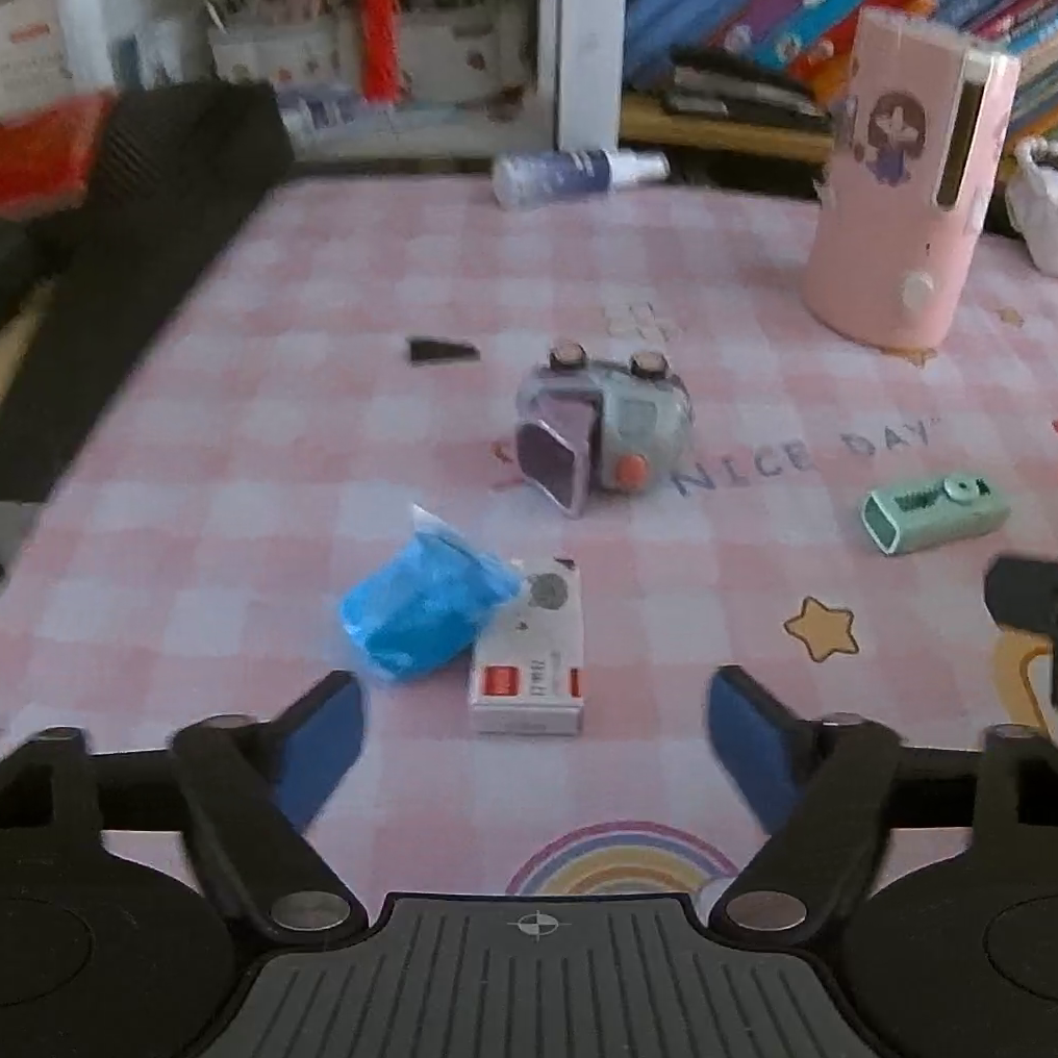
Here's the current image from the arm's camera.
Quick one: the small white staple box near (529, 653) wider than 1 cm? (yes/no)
Yes
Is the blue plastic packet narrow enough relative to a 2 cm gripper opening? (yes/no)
No
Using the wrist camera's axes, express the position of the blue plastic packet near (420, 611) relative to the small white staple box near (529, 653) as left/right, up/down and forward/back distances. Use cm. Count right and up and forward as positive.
-3.0, +1.2, -0.2
